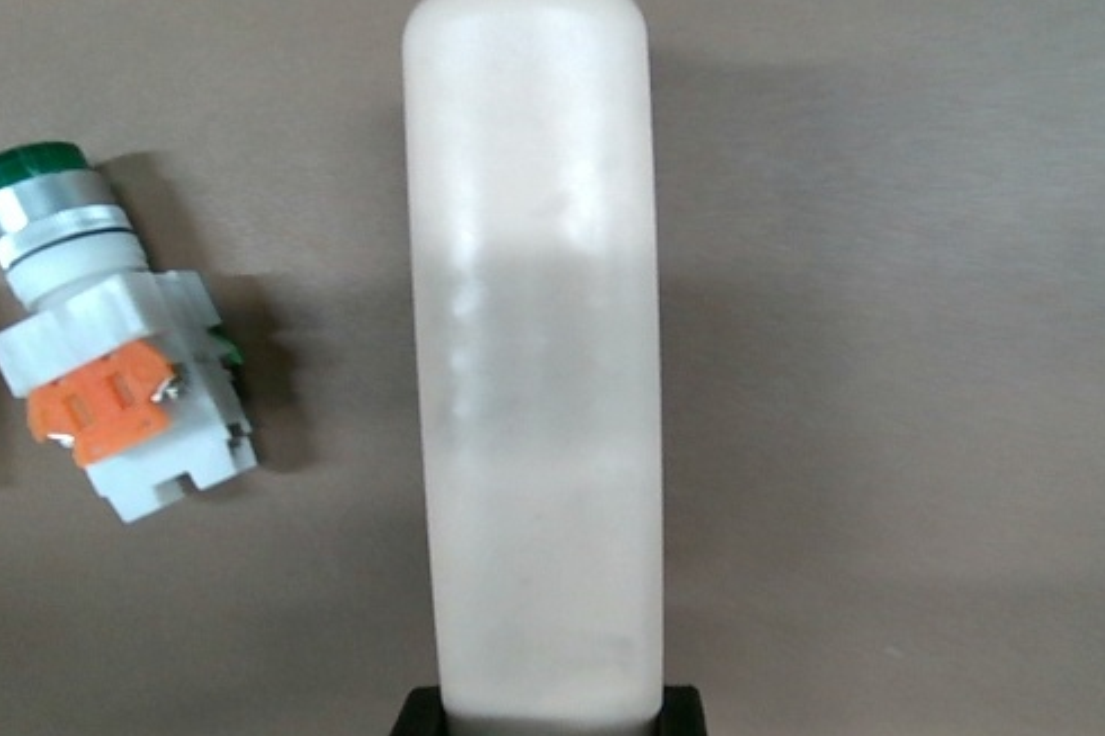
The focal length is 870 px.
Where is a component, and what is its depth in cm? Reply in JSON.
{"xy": [118, 356], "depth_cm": 18.8}
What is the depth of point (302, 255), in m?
0.207
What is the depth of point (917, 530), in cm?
20.3
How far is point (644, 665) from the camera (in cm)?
14.2
